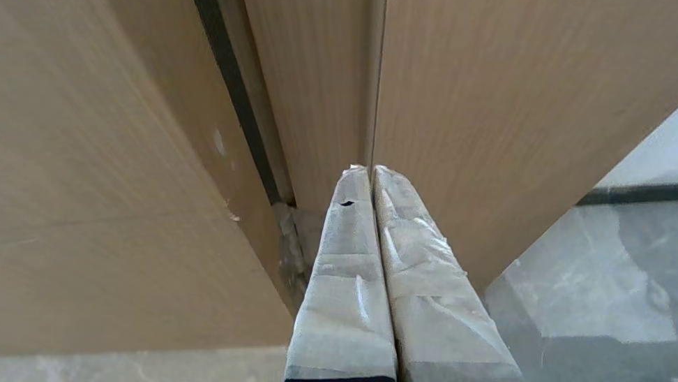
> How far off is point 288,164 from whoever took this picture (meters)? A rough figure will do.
~0.33 meters.
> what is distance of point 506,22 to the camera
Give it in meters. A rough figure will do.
~0.20 meters.
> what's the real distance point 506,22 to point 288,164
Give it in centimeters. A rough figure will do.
~18 centimeters.
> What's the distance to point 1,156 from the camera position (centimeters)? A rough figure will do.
~18 centimeters.
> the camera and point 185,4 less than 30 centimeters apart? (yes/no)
Yes.
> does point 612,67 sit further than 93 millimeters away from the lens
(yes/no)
Yes.
